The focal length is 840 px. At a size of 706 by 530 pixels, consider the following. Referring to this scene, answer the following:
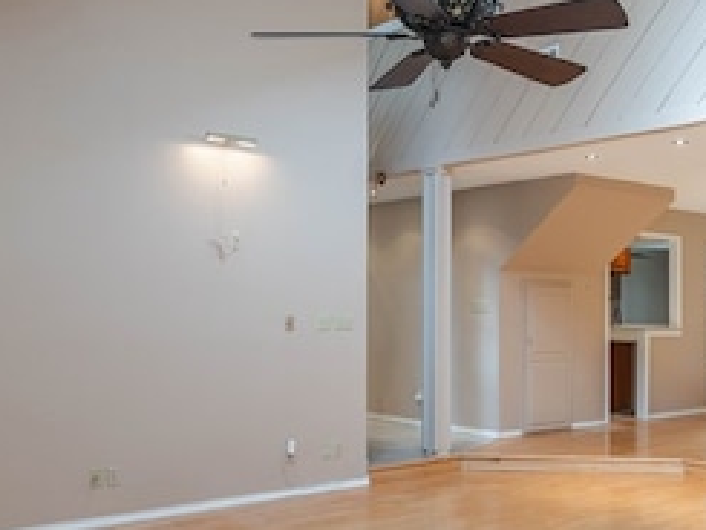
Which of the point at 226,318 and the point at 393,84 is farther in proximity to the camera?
the point at 226,318

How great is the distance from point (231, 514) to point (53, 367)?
152 cm

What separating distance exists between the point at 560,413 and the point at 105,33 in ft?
18.6

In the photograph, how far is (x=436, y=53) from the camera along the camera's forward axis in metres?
3.59

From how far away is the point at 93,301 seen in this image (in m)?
5.71

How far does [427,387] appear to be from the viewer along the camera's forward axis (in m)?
7.60

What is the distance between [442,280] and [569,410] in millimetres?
2420

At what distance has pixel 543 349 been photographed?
8.68 metres

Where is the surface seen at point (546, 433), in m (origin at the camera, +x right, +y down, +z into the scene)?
(2.05, 1.78, 8.52)

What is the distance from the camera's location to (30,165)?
557 cm

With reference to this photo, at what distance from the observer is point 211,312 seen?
20.1 ft

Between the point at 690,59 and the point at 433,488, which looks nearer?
the point at 690,59

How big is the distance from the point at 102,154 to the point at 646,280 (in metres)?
7.98

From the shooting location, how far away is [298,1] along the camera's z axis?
6.64 meters

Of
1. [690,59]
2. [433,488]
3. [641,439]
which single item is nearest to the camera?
[690,59]

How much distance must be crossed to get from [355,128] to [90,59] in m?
1.96

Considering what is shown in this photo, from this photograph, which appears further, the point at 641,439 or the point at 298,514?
the point at 641,439

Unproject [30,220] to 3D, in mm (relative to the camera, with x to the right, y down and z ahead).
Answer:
(-1899, -241, 5555)

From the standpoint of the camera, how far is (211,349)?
612 cm

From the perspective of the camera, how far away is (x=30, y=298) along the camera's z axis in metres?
5.52

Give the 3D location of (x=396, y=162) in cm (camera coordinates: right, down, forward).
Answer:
(47, -98, 837)

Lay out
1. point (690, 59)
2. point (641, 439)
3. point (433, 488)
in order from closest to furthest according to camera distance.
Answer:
point (690, 59) → point (433, 488) → point (641, 439)

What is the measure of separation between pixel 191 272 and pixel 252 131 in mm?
1129
